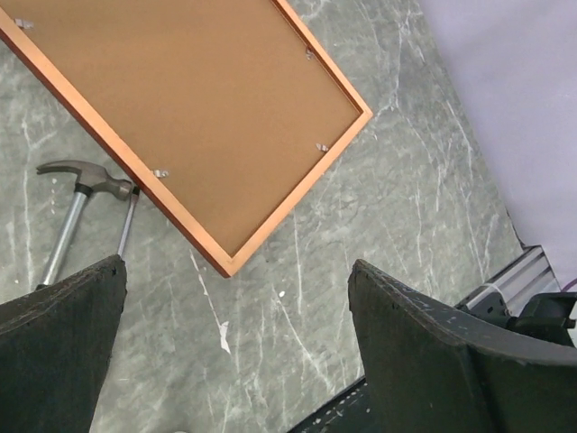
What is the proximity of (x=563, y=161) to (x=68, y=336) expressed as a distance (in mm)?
820

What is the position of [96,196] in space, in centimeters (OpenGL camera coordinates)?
(-18.5, 2.0, -35.9)

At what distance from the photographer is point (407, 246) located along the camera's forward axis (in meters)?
0.58

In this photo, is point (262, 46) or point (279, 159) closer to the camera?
point (279, 159)

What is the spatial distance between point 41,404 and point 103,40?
0.41 m

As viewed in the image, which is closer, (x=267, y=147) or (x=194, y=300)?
(x=194, y=300)

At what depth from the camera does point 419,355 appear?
0.09 m

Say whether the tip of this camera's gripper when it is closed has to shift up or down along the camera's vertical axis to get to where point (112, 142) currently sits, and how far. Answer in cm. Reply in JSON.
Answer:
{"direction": "up", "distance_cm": 9.0}

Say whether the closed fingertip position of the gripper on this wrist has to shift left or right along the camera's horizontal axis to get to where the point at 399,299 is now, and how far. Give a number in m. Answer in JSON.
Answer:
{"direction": "right", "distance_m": 0.048}

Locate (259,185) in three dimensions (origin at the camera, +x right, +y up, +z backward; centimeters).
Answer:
(-3.5, 3.6, -45.4)

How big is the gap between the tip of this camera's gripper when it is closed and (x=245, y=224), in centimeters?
28.4

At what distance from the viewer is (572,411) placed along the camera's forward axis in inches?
2.09

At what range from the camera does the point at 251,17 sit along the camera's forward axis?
51.7 centimetres

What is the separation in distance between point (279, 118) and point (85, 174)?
9.74 inches

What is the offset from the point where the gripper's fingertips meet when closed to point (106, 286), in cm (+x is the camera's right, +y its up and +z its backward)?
(-4.0, -0.4, 2.6)

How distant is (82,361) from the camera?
0.343ft

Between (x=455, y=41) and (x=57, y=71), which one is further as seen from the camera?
(x=455, y=41)

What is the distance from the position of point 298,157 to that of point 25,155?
0.30 metres

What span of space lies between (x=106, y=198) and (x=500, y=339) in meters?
0.36

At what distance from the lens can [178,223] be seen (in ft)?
1.26

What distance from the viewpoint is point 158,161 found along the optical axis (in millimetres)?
398

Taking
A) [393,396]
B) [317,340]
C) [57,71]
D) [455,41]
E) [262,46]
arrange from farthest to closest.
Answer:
1. [455,41]
2. [262,46]
3. [317,340]
4. [57,71]
5. [393,396]

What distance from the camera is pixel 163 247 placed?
1.260 ft

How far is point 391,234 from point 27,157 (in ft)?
1.50

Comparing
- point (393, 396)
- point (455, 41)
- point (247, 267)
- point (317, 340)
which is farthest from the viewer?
point (455, 41)

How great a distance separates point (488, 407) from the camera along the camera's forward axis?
2.56 inches

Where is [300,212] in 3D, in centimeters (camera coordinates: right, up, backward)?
(1.4, 0.5, -48.9)
